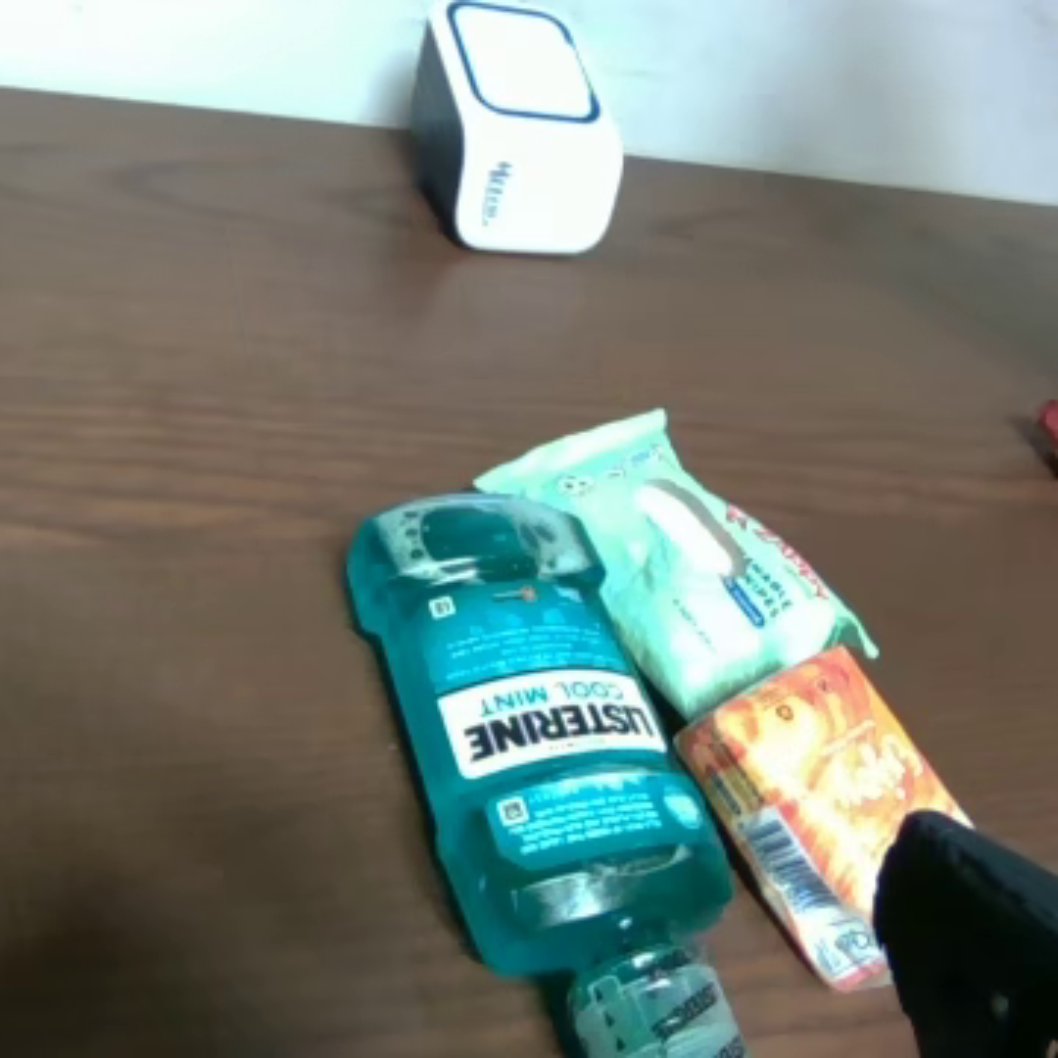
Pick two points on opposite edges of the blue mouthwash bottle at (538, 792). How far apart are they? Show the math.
Physical size ≈ 6.1 cm
Endpoints: (435, 834), (664, 742)
Size in pixels = √((664 - 435)² + (834 - 742)²) = 247 px
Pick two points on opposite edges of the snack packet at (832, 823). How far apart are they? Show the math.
Physical size ≈ 5.3 cm
Endpoints: (755, 877), (924, 759)
Size in pixels = √((924 - 755)² + (877 - 759)²) = 206 px
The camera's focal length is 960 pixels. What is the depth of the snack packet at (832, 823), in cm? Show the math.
Distance from the camera = focal length · physical size / size in pixels = 960 · 5.3 / 206 = 24.7 cm
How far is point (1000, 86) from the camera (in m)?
0.675
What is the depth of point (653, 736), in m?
0.240
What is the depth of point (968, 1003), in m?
0.082
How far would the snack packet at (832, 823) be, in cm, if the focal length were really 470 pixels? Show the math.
Distance from the camera = focal length · physical size / size in pixels = 470 · 5.3 / 206 = 12.1 cm
